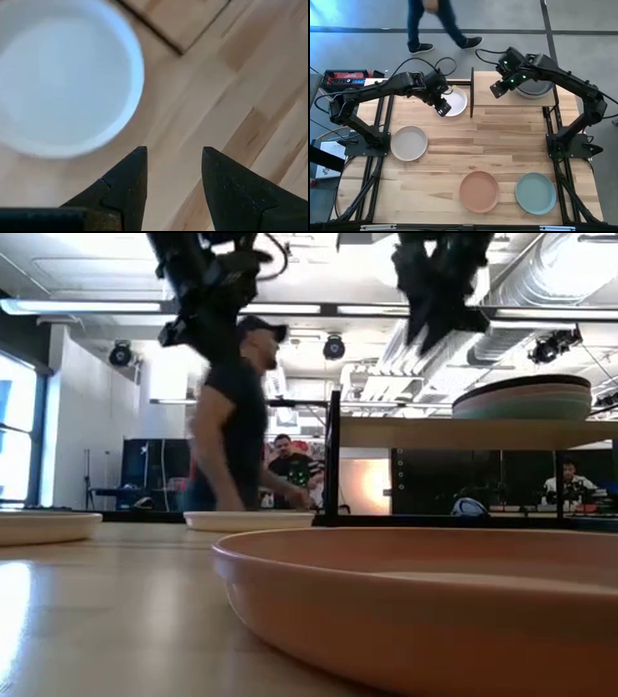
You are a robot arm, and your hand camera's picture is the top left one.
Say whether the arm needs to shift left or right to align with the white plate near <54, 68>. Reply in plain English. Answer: From the hand's current position, the white plate near <54, 68> is to the left.
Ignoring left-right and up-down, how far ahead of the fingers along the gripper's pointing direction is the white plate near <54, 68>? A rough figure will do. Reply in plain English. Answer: Counting only the direction the gripper points, the white plate near <54, 68> is ahead of the jaw tips by 0.20 m.
